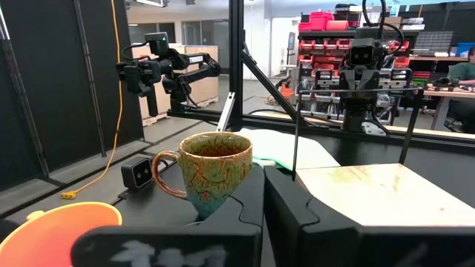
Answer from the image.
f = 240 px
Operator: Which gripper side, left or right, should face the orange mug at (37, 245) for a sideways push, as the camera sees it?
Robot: left
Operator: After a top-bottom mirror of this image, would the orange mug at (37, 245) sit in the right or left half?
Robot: left
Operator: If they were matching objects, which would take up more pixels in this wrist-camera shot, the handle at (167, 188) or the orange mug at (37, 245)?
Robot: the orange mug
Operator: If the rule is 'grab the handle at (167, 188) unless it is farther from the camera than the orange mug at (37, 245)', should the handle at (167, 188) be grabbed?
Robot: no
